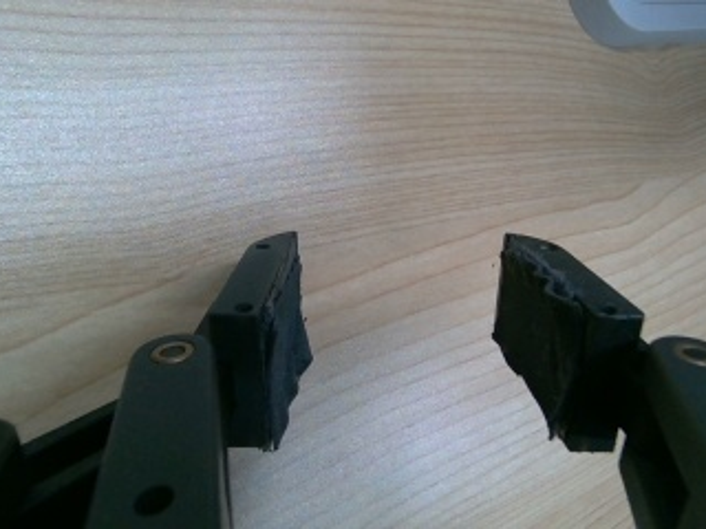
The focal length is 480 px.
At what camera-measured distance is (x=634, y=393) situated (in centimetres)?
7.4

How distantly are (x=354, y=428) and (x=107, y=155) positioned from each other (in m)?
0.090

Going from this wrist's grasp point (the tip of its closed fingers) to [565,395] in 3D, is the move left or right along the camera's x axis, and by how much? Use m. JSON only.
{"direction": "right", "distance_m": 0.025}

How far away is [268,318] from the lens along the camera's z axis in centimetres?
7.6

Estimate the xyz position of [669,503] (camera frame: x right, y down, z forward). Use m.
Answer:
(0.043, 0.032, 0.064)

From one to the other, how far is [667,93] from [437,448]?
159 mm

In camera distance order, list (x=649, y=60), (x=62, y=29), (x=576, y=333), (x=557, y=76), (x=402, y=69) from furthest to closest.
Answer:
(x=649, y=60)
(x=557, y=76)
(x=402, y=69)
(x=62, y=29)
(x=576, y=333)

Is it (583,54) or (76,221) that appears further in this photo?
(583,54)

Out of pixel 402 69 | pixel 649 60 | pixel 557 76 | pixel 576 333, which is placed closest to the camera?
pixel 576 333

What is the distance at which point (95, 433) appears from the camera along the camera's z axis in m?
0.069

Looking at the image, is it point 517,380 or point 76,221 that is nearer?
point 76,221

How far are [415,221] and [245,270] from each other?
63mm

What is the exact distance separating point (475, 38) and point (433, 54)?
0.67 inches

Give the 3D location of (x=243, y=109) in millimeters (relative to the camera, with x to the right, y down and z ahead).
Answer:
(-26, -37, 114)

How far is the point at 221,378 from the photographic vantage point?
0.249 ft

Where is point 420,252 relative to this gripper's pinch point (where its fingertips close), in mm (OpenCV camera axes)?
(9, -5, 25)

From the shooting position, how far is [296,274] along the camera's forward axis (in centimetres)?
9.6

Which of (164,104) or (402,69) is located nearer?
(164,104)

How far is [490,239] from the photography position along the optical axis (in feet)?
0.481

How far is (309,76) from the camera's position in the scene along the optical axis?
12.1 centimetres

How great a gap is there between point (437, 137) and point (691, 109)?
0.124 meters

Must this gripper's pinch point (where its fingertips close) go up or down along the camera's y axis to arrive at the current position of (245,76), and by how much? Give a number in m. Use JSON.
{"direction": "up", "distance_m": 0.047}

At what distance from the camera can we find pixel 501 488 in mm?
150

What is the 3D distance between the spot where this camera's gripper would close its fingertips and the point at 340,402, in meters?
0.040

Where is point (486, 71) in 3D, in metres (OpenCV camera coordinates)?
(0.040, -0.059, 0.145)

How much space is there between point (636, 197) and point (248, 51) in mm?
146

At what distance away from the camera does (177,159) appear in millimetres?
108
